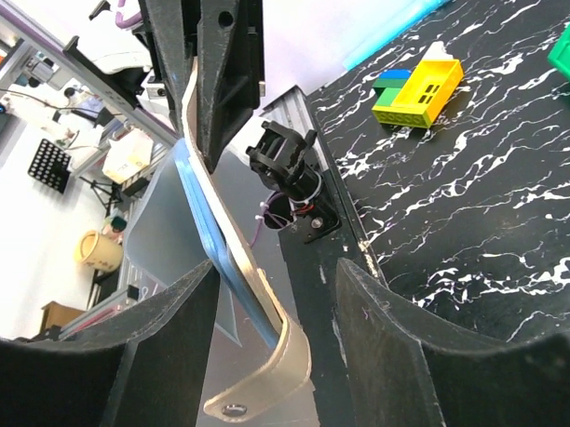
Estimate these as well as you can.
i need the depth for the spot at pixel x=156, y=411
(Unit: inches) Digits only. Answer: 2.9
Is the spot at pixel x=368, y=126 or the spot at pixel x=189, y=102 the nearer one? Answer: spot at pixel x=189, y=102
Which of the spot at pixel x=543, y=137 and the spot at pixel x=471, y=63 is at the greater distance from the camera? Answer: spot at pixel x=471, y=63
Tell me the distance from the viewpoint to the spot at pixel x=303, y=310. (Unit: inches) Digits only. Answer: 20.8
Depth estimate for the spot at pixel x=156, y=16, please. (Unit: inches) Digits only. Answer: 7.4
